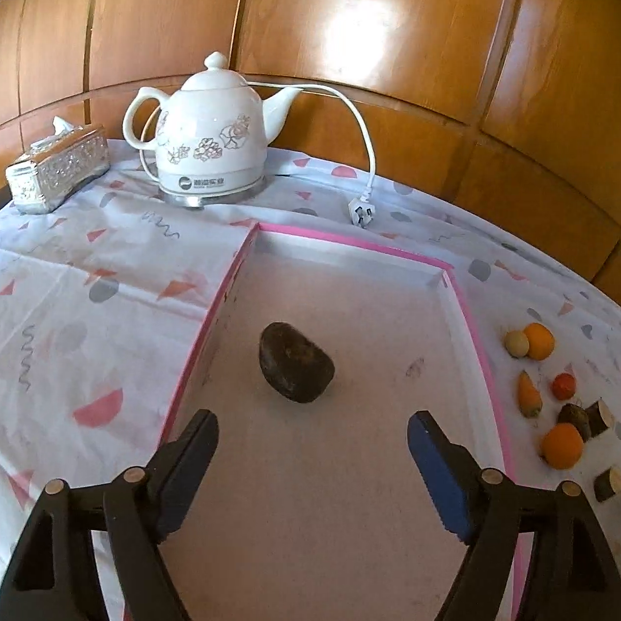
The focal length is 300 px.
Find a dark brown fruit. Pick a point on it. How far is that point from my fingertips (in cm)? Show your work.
Where the fingertips would meet: at (311, 408), depth ~ 13.1 cm
Dark brown fruit: at (296, 361), depth ~ 15.6 cm
Forward = object depth - fingertip depth = 15.6 - 13.1 = 2.5 cm
Right of the fingertips ~ -0.8 cm
Down from the fingertips ~ -1.9 cm
Total distance = sqrt(forward**2 + right**2 + down**2) = sqrt(2.5**2 + (-0.8)**2 + (-1.9)**2) = 3.2 cm
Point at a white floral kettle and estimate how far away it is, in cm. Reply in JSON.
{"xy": [211, 131], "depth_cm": 26.3}
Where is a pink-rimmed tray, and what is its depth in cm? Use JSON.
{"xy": [355, 447], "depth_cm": 16.1}
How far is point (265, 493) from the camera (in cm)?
13.6
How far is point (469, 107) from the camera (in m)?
0.302
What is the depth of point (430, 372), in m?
0.207
